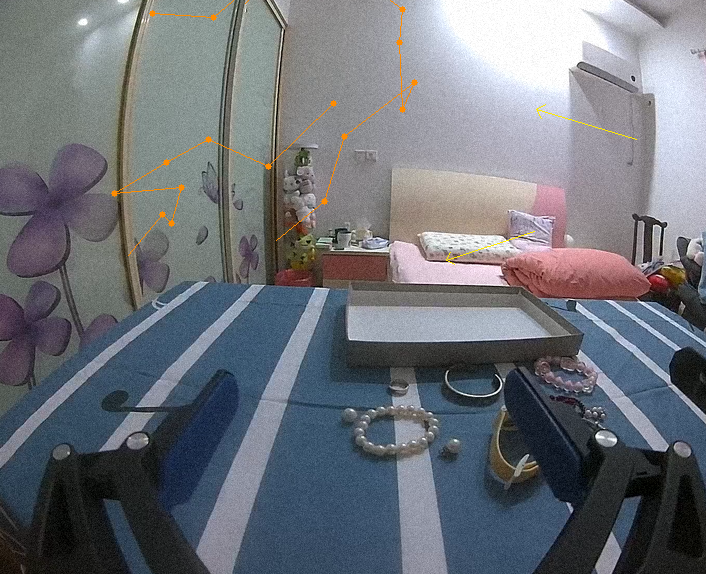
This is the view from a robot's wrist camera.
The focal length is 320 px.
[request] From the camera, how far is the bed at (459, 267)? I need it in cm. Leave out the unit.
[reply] 182.7
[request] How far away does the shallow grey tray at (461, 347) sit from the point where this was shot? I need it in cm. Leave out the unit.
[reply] 35.1
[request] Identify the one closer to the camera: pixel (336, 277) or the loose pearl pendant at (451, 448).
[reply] loose pearl pendant at (451, 448)
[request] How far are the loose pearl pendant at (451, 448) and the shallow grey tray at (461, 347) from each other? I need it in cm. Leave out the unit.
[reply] 14.3
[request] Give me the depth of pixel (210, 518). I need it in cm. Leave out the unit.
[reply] 16.3
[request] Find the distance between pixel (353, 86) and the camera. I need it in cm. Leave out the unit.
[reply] 208.8
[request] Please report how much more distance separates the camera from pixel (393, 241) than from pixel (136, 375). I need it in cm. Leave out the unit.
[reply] 204.8
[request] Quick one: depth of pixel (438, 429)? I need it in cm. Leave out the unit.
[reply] 26.3
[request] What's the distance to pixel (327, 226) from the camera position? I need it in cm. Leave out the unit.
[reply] 242.9
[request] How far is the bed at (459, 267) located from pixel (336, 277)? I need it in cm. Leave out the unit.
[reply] 82.5
